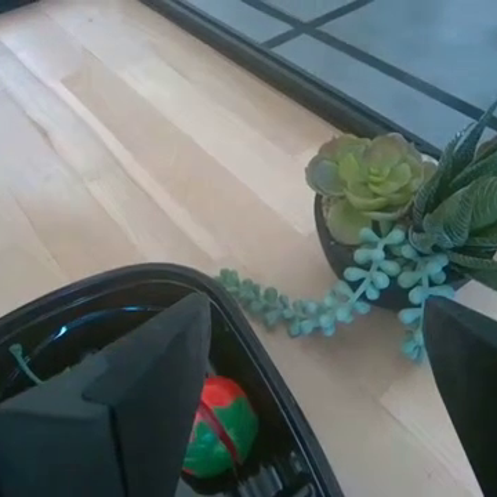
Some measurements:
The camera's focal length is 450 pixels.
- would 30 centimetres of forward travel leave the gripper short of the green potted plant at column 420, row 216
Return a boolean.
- False
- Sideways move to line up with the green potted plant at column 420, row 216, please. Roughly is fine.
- 6 centimetres to the right.
